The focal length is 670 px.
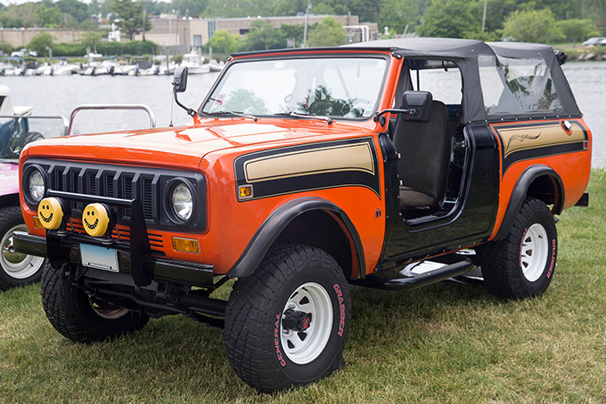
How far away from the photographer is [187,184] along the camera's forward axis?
329cm

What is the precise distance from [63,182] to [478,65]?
3186 millimetres

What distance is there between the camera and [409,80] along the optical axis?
5973 millimetres

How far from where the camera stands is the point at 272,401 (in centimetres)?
365

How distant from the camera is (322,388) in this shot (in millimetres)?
3824

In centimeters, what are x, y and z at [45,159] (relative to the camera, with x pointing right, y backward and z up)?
(-153, -394, 25)

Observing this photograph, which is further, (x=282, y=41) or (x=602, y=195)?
(x=282, y=41)

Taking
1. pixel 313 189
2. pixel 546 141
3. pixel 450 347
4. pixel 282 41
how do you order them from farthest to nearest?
1. pixel 282 41
2. pixel 546 141
3. pixel 450 347
4. pixel 313 189

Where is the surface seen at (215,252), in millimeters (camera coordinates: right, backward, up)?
(-437, -3311, -250)

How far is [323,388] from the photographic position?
12.6 ft

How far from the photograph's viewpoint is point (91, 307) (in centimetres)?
454

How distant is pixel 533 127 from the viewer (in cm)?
537

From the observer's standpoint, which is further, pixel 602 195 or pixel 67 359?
pixel 602 195

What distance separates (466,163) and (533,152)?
81 cm

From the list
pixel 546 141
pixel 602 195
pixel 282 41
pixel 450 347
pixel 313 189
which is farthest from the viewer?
pixel 282 41

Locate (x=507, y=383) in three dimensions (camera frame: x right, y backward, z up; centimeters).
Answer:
(122, -396, -108)

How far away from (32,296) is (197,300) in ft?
8.62

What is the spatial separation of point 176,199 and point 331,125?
1.37 m

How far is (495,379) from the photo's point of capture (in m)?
4.02

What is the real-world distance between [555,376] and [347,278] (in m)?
1.42

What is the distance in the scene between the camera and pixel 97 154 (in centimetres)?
367

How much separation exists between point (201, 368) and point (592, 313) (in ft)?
9.93

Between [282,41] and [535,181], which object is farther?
[282,41]
